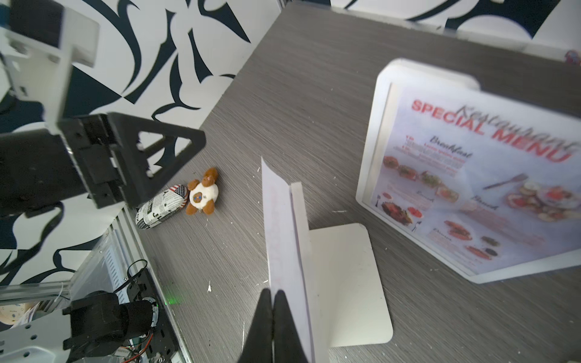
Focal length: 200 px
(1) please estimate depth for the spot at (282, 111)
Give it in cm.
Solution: 45.7
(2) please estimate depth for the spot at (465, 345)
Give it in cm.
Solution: 23.6
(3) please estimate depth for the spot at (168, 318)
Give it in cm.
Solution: 43.2
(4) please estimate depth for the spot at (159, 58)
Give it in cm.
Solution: 47.7
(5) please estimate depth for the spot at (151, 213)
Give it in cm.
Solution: 49.3
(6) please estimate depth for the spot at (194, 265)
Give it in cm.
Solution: 44.1
